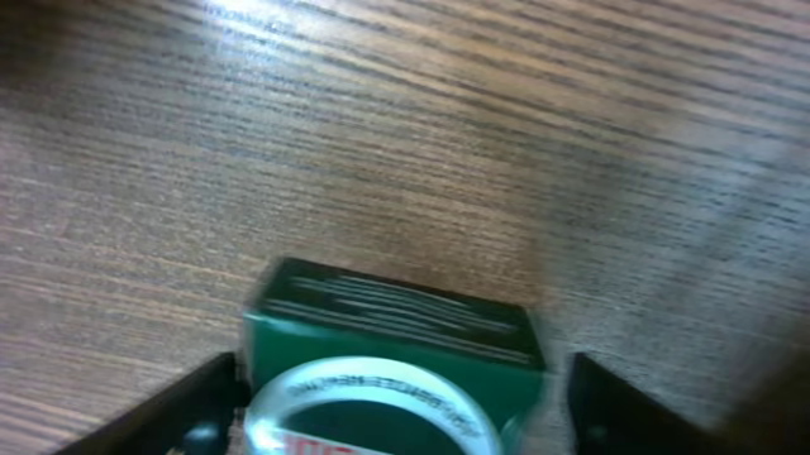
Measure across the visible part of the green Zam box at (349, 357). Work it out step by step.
Real span ≈ 6.1 cm
Opposite edges: (246, 357), (542, 357)
Span in pixels = 542 - 246 = 296 px
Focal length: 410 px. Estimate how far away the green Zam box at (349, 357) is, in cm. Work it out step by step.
Depth = focal length * real span / span in pixels = 410 * 6.1 / 296 = 8.4 cm
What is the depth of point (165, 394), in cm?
7.1
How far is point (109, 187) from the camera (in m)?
0.10
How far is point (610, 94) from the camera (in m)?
0.09
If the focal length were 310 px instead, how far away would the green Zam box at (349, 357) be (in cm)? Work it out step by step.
Depth = focal length * real span / span in pixels = 310 * 6.1 / 296 = 6.4 cm
